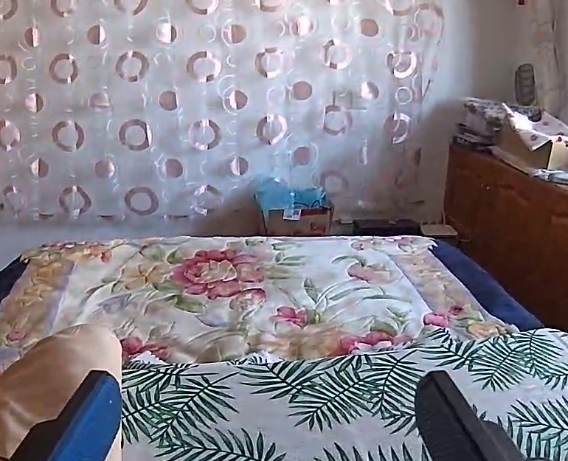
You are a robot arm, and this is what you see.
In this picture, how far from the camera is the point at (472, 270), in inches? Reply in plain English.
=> In this image, the depth of the point at (472, 270) is roughly 53 inches.
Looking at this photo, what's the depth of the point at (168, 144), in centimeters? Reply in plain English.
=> From the viewpoint of this photo, the point at (168, 144) is 199 centimeters away.
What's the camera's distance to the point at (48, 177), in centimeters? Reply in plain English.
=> In camera coordinates, the point at (48, 177) has a depth of 193 centimeters.
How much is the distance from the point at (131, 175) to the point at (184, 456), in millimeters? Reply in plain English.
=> Measured in 3D, the distance from the point at (131, 175) to the point at (184, 456) is 1832 millimeters.
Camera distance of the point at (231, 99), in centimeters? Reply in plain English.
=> The depth of the point at (231, 99) is 198 centimeters.
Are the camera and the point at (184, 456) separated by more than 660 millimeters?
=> Nope.
